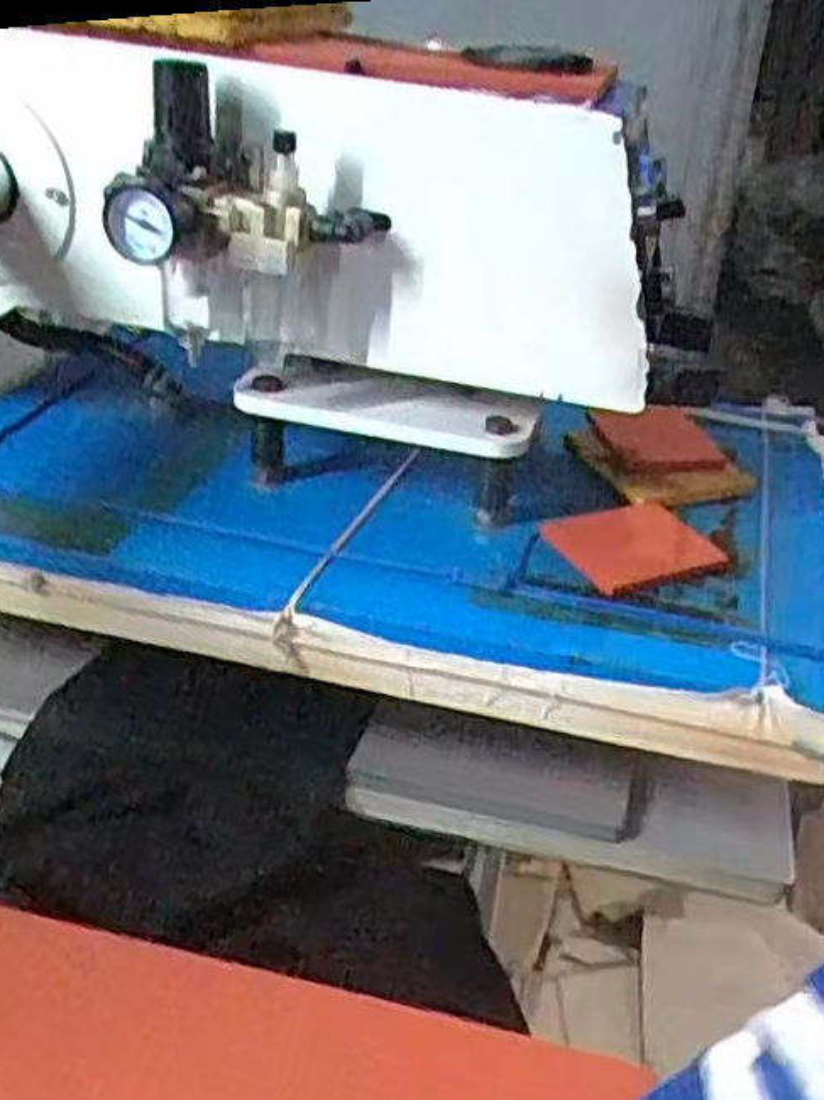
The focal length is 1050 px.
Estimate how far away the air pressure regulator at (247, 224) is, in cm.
56.4
